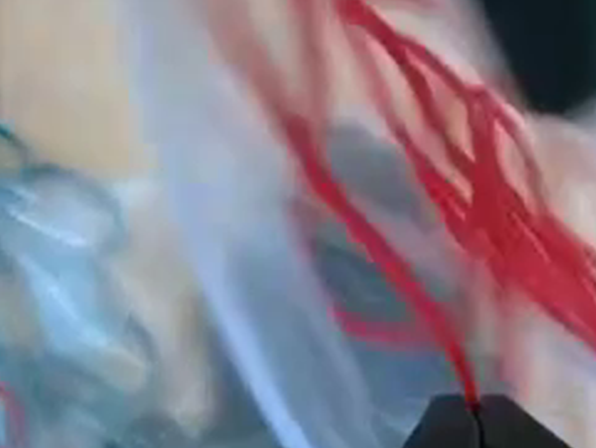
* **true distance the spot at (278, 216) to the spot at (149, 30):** 3.2 inches
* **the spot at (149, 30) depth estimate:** 12.0 inches
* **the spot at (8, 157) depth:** 11.0 inches
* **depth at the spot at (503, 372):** 11.8 inches
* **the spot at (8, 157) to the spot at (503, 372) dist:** 7.5 inches
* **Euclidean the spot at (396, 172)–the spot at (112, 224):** 4.2 inches
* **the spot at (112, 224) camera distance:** 11.0 inches
